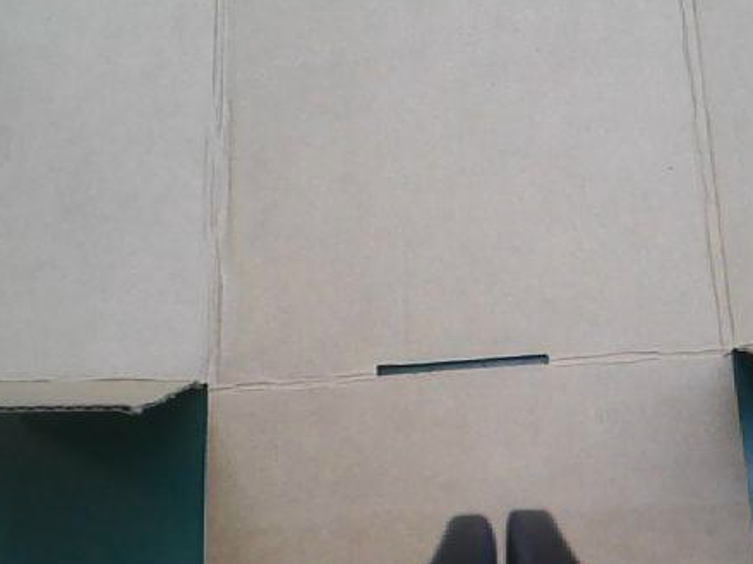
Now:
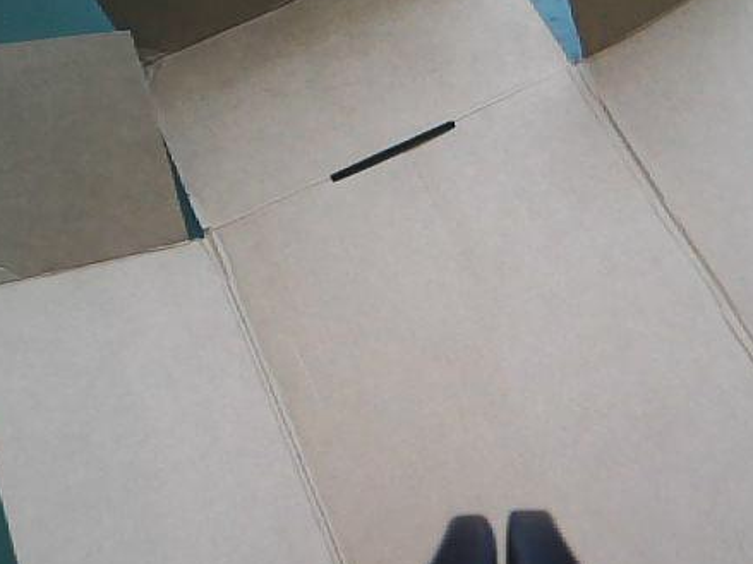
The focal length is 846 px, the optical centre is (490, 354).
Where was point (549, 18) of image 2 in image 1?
out of view
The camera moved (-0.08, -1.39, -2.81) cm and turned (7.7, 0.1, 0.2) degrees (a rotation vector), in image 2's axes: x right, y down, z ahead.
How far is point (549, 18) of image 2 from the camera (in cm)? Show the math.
In image 1: out of view, so can't triangulate
Depth by eye ≈ 39.2 cm
